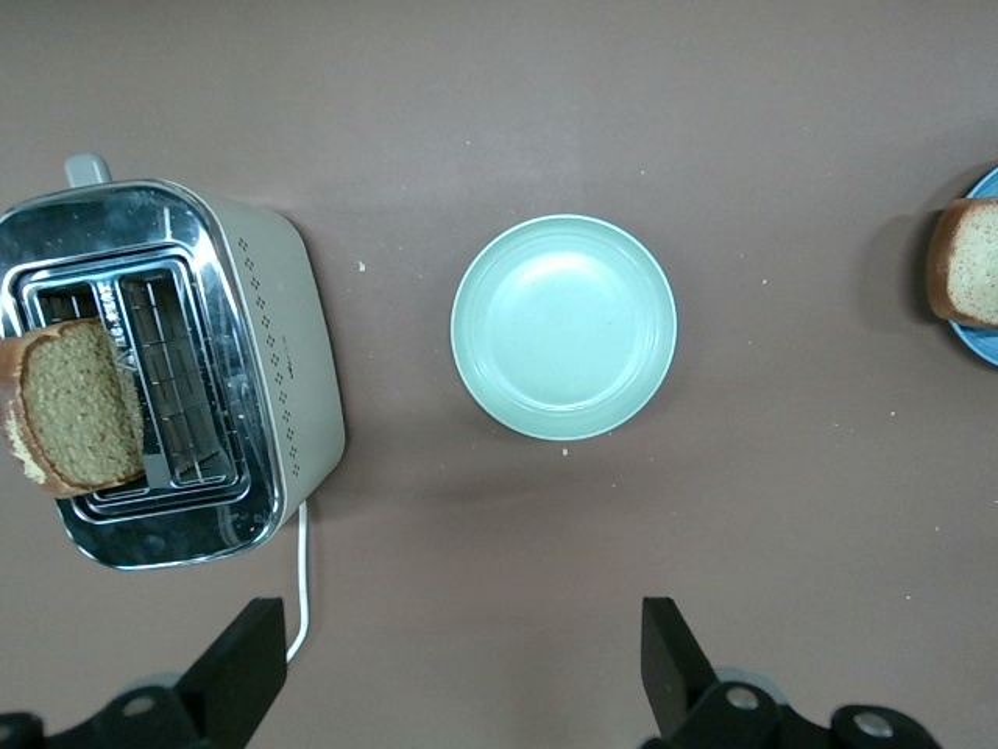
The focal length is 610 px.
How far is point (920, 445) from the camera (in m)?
0.57
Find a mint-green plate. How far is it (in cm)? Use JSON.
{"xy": [563, 320], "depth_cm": 54.5}
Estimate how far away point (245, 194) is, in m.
0.53
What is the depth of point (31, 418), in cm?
33.4
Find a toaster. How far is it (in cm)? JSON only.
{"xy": [198, 284], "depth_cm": 36.7}
